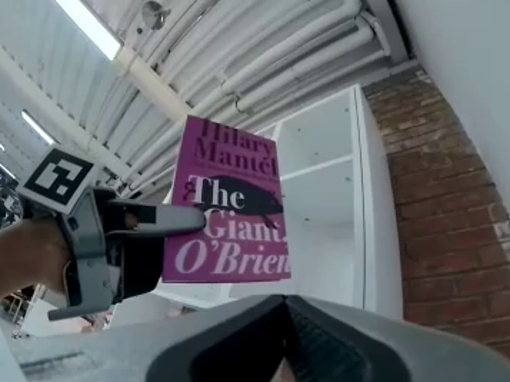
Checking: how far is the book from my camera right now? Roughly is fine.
From the look of it, the book is 27 centimeters from the camera.
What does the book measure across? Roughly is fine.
The breadth of the book is about 16 centimeters.
